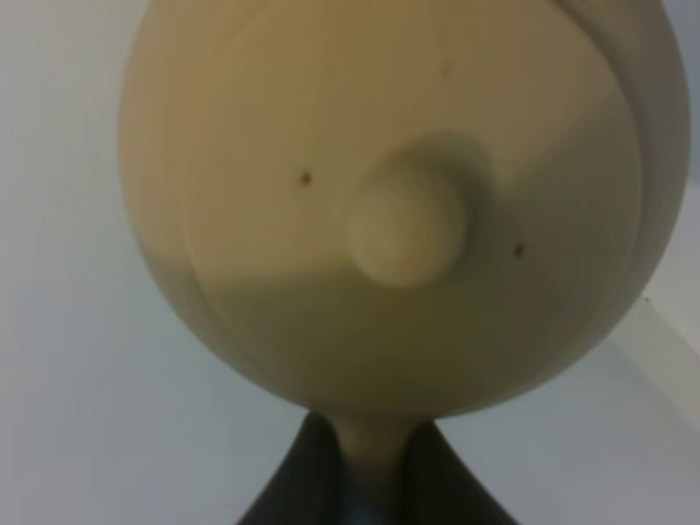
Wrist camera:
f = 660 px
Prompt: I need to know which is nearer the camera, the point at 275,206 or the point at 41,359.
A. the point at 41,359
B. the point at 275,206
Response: B. the point at 275,206

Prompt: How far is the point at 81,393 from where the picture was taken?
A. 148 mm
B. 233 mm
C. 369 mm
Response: B. 233 mm

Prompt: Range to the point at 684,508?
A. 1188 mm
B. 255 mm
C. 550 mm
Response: B. 255 mm

